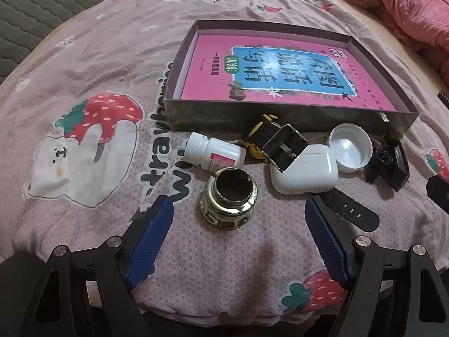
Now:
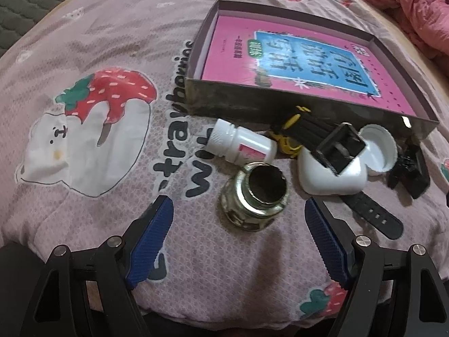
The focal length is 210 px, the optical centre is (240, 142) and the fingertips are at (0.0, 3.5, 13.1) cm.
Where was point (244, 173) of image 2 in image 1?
[214, 177]
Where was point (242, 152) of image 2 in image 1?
[214, 159]
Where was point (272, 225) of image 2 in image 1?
[247, 224]
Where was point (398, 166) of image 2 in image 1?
[375, 161]
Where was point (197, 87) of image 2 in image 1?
[175, 106]
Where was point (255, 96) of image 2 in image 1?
[229, 109]
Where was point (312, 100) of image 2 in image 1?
[282, 107]
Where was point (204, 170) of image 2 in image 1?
[184, 178]
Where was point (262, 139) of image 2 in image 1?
[232, 147]
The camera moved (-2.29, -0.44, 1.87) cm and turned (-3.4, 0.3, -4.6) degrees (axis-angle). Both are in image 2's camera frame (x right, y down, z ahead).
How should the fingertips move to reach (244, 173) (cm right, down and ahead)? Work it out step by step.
Same point in image 1: (214, 177)
Lens distortion: small
Corrected for the turn = (214, 177) rotated by (3.4, -0.3, 4.6) degrees = (211, 162)
Disparity in x = 211 - 244 = -33 px
Pixels from centre = 211 - 240 = -29 px
Depth = (focal length × move right - pixels from centre × move ahead) / disparity = (210 × (-2.29) - (-29) × 1.87) / (-33) = (-480.9 - (-54.23)) / (-33) = -426.67 / (-33) = 12.9 cm
Right of the camera = (x - centre x) × depth / focal length = (244 - 240) × 12.9 / 210 = 0.2 cm
Down from the camera = (y - centre y) × depth / focal length = (173 - 142) × 12.9 / 210 = 1.9 cm
Offset = (right, down, depth) - fingertips = (0.2, 1.9, 12.9) - (0.0, 3.5, 13.1) = (0.2, -1.6, -0.2) cm
Is that point where the fingertips would close? maybe
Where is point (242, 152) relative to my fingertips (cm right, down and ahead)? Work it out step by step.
Same point in image 1: (214, 159)
Lens distortion: small
Corrected for the turn = (214, 159) rotated by (3.4, -0.3, 4.6) degrees = (212, 144)
Disparity in x = 212 - 242 = -30 px
Pixels from centre = 212 - 240 = -28 px
Depth = (focal length × move right - pixels from centre × move ahead) / disparity = (210 × (-2.29) - (-28) × 1.87) / (-30) = (-480.9 - (-52.36)) / (-30) = -428.54 / (-30) = 14.3 cm
Right of the camera = (x - centre x) × depth / focal length = (242 - 240) × 14.3 / 210 = 0.1 cm
Down from the camera = (y - centre y) × depth / focal length = (152 - 142) × 14.3 / 210 = 0.7 cm
Offset = (right, down, depth) - fingertips = (0.1, 0.7, 14.3) - (0.0, 3.5, 13.1) = (0.1, -2.8, 1.2) cm
Is that point where the fingertips would close? no
